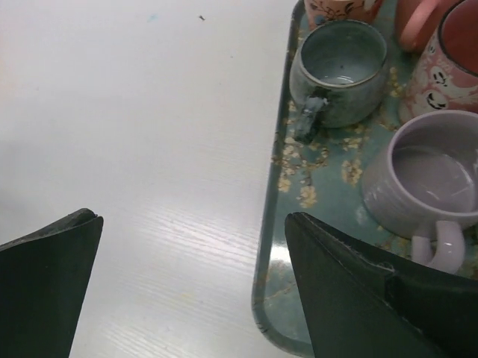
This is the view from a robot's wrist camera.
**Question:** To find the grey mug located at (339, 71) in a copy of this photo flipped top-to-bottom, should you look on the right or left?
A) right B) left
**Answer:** A

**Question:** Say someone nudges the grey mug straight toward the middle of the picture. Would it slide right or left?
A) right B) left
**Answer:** B

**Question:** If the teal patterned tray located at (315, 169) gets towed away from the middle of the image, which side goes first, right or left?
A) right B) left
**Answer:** A

